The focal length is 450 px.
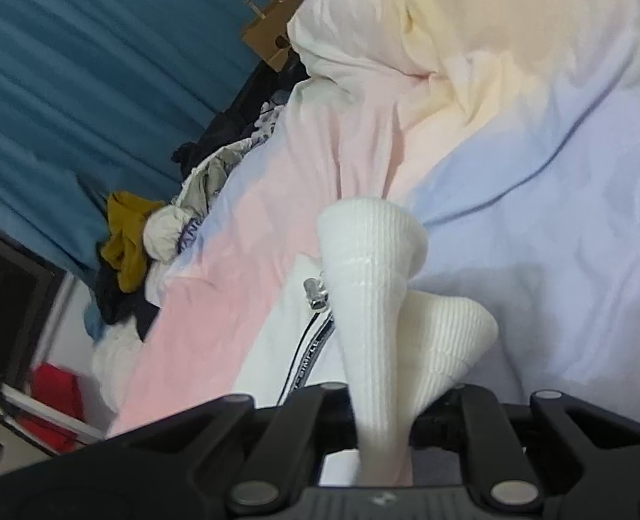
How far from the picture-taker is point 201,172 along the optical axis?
1.11 metres

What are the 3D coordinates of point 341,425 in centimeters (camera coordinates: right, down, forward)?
(0.4, 3.6, 9.2)

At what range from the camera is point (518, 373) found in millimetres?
169

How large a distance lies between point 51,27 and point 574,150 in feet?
5.82

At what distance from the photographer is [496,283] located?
0.663 feet

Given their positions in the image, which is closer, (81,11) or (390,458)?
(390,458)

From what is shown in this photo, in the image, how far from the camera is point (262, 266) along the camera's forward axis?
1.293 ft

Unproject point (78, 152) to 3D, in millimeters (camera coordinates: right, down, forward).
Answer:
(-877, -374, 1392)

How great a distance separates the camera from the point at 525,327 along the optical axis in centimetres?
17.6

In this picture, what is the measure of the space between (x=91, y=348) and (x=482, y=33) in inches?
66.15

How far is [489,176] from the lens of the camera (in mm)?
249

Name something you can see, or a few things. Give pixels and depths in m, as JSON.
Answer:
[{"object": "brown paper bag", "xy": [274, 30], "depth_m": 1.350}]

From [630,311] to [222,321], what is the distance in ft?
1.14

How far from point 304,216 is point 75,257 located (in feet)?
4.12

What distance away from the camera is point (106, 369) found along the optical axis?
3.882ft

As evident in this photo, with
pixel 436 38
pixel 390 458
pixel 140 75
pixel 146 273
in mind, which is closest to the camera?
pixel 390 458

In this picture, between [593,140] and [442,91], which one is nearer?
[593,140]

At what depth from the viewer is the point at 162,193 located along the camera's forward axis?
60.83 inches
